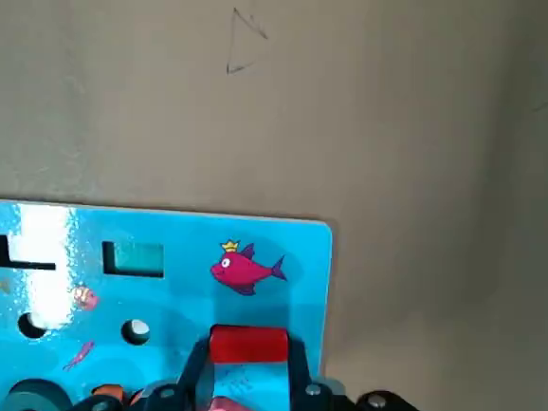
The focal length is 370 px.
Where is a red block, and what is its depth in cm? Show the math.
Location: (234, 344)
Edge pixels: (248, 326), (248, 362)
Apparent size = 362 - 326 = 36 px
Actual size ~ 1.4 cm
Distance = focal length * actual size / apparent size = 370 * 1.4 / 36 = 14.4 cm
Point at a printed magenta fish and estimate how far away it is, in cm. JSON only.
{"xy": [236, 270], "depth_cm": 15.1}
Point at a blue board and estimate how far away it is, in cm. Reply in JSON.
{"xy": [80, 301], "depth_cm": 15.5}
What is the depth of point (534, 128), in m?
0.14
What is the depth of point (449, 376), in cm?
16.6
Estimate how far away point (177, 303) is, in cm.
15.5
